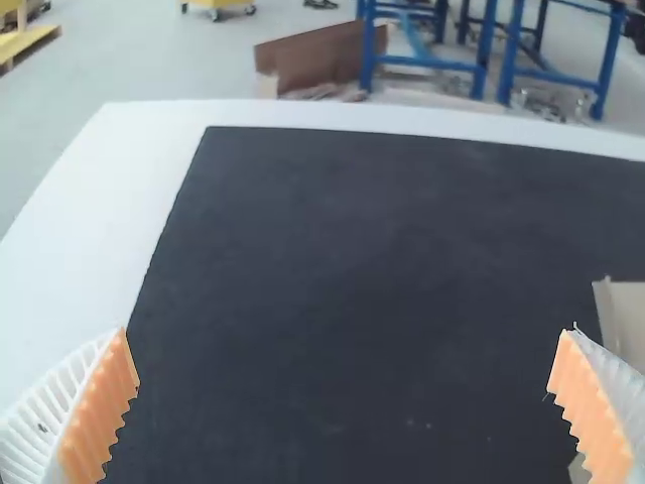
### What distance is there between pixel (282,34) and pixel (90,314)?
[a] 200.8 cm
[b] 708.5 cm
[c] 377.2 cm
[c]

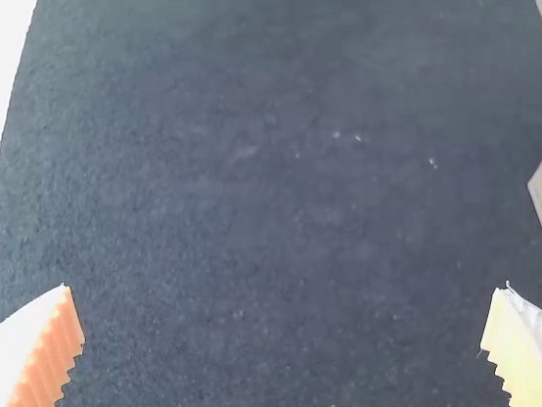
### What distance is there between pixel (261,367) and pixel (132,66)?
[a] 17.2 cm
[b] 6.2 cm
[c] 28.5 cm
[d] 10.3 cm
[c]

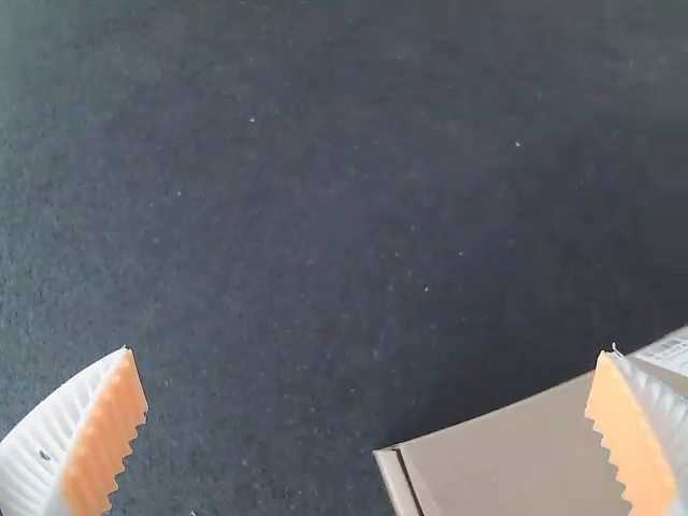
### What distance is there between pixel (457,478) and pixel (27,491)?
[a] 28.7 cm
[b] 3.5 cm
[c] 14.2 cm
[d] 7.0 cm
[c]

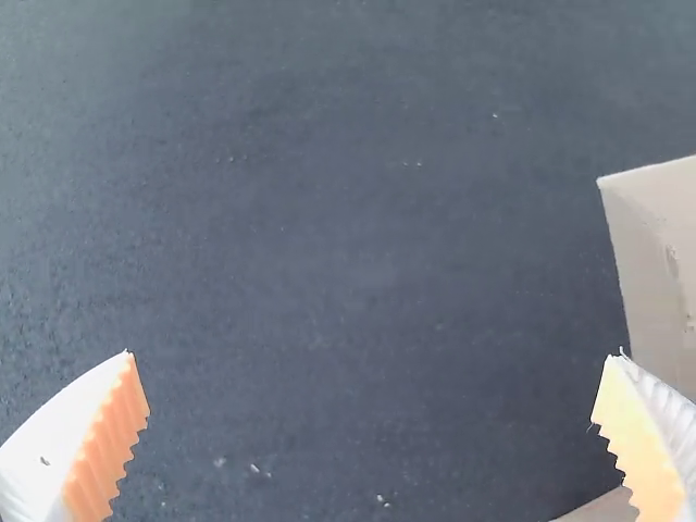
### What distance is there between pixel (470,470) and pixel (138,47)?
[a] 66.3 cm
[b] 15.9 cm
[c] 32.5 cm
[c]

